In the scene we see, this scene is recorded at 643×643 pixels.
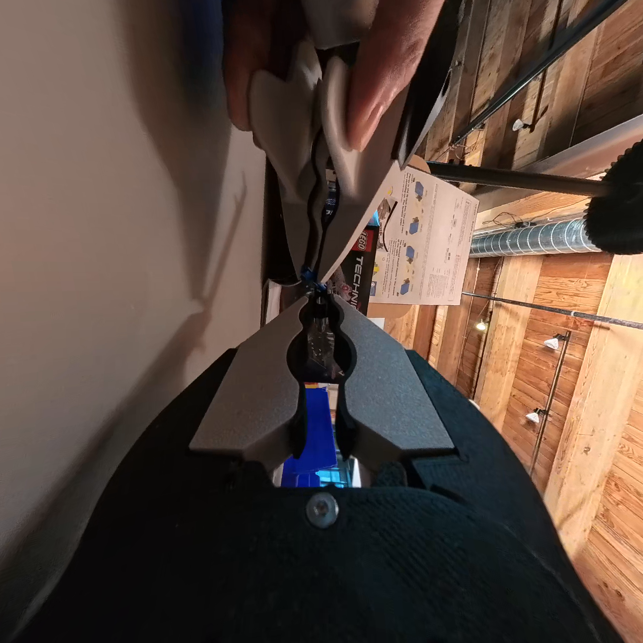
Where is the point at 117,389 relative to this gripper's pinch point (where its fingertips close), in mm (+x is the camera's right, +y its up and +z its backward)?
(-56, -33, 79)

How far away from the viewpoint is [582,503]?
2417 millimetres

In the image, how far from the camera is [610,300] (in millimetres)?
2072

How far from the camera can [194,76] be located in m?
0.103

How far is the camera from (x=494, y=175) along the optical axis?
89.2 centimetres

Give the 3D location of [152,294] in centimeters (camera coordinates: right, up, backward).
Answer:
(-5.4, 0.9, -8.7)

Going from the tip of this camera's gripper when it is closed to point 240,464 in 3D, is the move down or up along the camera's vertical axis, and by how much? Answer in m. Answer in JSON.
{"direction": "down", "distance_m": 0.047}

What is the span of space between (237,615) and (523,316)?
4160 mm

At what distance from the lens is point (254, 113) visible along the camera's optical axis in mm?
96

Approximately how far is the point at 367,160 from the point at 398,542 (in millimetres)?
130

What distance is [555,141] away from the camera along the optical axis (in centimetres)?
302.8

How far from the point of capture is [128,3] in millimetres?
67

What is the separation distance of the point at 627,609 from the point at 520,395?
6.060 feet

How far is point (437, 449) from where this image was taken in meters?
0.064

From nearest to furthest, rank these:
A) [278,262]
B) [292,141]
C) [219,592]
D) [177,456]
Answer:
1. [219,592]
2. [177,456]
3. [292,141]
4. [278,262]

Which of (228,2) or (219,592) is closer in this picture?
(219,592)

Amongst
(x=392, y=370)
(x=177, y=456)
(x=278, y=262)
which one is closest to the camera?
(x=177, y=456)

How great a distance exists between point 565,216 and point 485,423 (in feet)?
10.642

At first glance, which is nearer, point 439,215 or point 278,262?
point 278,262

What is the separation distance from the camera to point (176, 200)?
97 millimetres

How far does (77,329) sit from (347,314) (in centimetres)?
8.4

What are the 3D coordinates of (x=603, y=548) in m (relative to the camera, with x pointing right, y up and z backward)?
(2.484, -1.998, -2.372)

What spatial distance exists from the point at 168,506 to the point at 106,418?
3.4 centimetres

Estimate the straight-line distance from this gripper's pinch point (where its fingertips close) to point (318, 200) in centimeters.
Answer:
5.0

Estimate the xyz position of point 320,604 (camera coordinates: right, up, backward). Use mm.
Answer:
(0, -41, -39)

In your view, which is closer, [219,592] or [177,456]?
[219,592]

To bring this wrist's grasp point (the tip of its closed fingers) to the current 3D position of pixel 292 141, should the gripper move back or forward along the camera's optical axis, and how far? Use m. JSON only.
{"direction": "back", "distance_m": 0.037}
